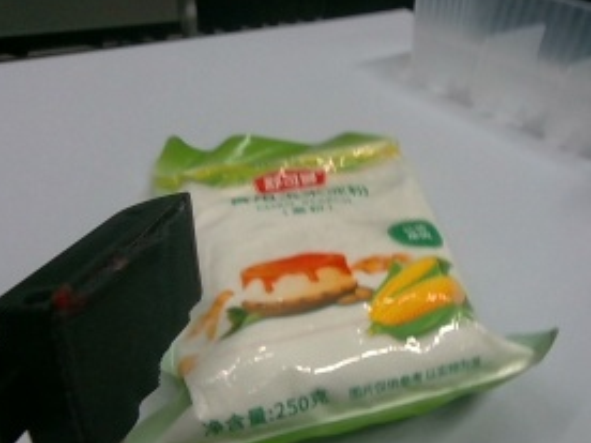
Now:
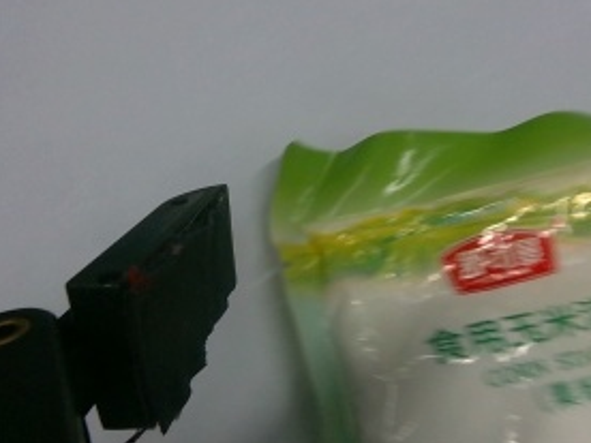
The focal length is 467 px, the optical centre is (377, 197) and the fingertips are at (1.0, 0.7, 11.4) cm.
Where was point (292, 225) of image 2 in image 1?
[169, 171]
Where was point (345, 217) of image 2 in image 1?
[202, 167]
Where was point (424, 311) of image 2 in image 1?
[237, 197]
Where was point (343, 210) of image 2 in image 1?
[202, 164]
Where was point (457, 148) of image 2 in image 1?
[279, 144]
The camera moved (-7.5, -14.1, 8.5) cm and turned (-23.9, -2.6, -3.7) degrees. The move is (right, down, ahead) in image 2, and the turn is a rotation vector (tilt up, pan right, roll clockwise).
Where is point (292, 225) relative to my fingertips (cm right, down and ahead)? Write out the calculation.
In image 1: (169, 171)
Lens distortion: small
With the camera's turn undone = (169, 171) rotated by (23.9, 2.6, 3.7) degrees = (179, -54)
Shift in y = -54 - 225 = -279 px
Pixels from centre = -54 - 197 = -251 px
Depth = (focal length * move down - pixels from centre * move ahead) / shift = (467 * (-14.1) - (-251) * 8.5) / (-279) = (-6584.7 - (-2133.5)) / (-279) = -4451.2 / (-279) = 16.0 cm
Right of the camera = (x - centre x) * depth / focal length = (292 - 377) * 16.0 / 467 = -2.9 cm
Down from the camera = (y - centre y) * depth / focal length = (225 - 197) * 16.0 / 467 = 1.0 cm
From the fingertips = (right, down, depth) - fingertips = (-2.9, 1.0, 16.0) - (1.0, 0.7, 11.4) = (-3.9, 0.3, 4.6) cm
Would closing now pinch that exact spot? no
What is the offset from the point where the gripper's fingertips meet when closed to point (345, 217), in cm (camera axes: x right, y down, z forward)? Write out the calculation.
In image 1: (202, 167)
Lens distortion: small
With the camera's turn undone = (202, 167) rotated by (23.9, 2.6, 3.7) degrees = (214, -57)
Shift in y = -57 - 217 = -274 px
Pixels from centre = -57 - 197 = -254 px
Depth = (focal length * move down - pixels from centre * move ahead) / shift = (467 * (-14.1) - (-254) * 8.5) / (-274) = (-6584.7 - (-2159)) / (-274) = -4425.7 / (-274) = 16.2 cm
Right of the camera = (x - centre x) * depth / focal length = (345 - 377) * 16.2 / 467 = -1.1 cm
Down from the camera = (y - centre y) * depth / focal length = (217 - 197) * 16.2 / 467 = 0.7 cm
From the fingertips = (right, down, depth) - fingertips = (-1.1, 0.7, 16.2) - (1.0, 0.7, 11.4) = (-2.1, 0.0, 4.8) cm
Would closing now pinch that exact spot? no
